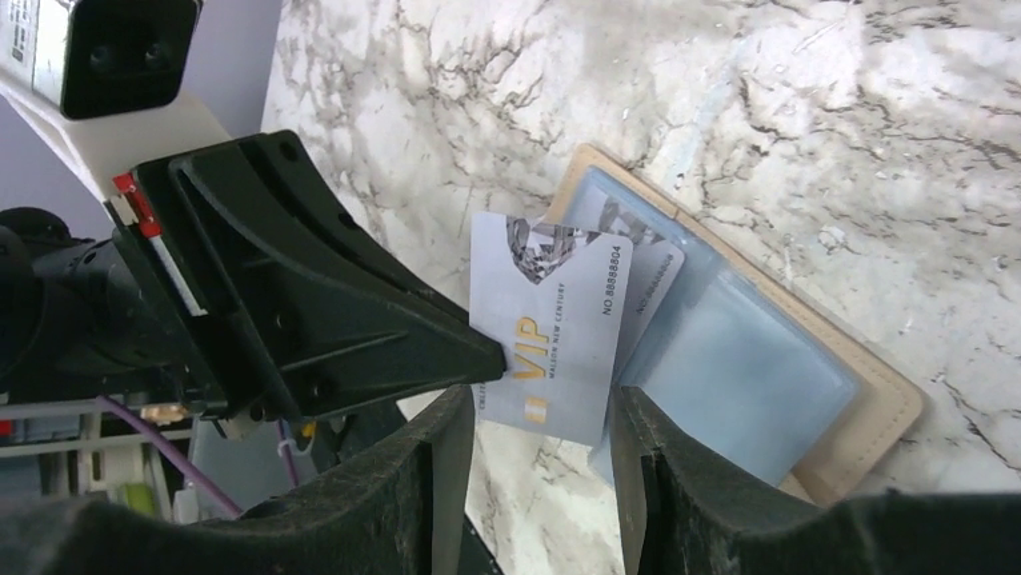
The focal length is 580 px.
**To grasp the white VIP credit card at [551, 270], what opening width is needed?**
Approximately 53 mm

